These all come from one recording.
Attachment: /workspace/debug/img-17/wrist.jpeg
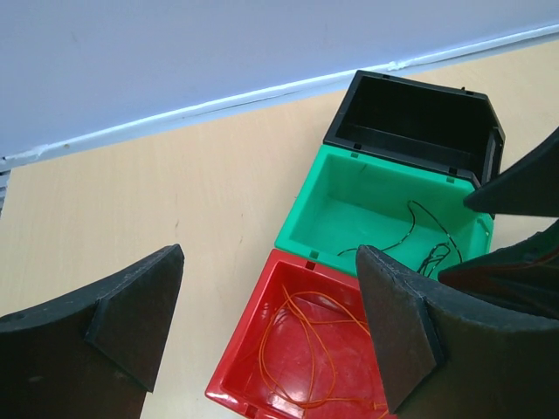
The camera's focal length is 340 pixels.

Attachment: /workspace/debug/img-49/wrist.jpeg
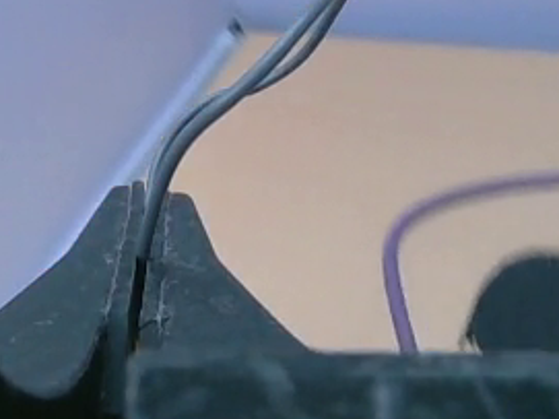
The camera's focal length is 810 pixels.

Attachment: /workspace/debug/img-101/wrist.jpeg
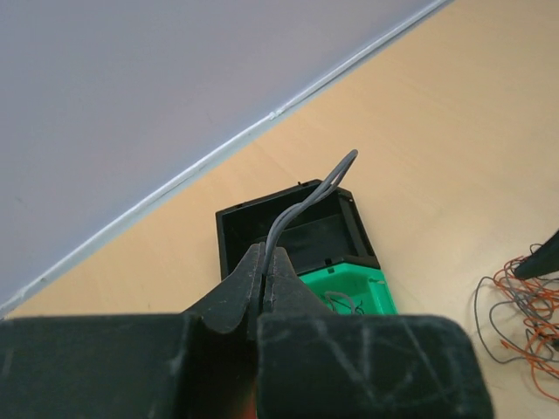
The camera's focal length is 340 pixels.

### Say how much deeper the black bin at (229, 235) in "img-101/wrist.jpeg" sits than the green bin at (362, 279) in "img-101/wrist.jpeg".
6.1 centimetres

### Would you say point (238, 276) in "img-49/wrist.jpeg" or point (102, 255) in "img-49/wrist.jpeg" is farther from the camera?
Point (238, 276) in "img-49/wrist.jpeg"

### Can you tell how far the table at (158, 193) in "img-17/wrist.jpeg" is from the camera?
42.1 centimetres

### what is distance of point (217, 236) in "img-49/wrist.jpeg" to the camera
80.0 centimetres

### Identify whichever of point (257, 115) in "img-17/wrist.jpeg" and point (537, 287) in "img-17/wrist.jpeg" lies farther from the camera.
Point (257, 115) in "img-17/wrist.jpeg"

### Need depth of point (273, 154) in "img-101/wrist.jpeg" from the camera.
58.8 centimetres

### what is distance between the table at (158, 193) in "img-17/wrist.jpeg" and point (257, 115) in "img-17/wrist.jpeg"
17.3 centimetres

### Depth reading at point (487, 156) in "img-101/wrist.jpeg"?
47.8 centimetres

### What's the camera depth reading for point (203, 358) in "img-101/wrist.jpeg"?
4.4 centimetres

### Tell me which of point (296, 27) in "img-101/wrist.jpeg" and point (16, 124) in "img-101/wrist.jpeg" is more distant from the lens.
Point (296, 27) in "img-101/wrist.jpeg"

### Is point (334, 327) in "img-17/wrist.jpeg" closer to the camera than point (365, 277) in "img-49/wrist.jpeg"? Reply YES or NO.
YES

